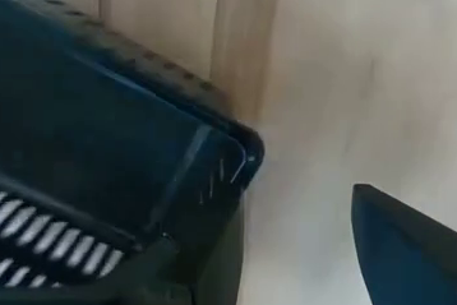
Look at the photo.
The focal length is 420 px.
1. how far do the fingers have to go forward to get to the black basket at pixel (x=51, y=152)
6.8 cm
2. Should the TCP slide left or right to align with the black basket at pixel (x=51, y=152)?
Left
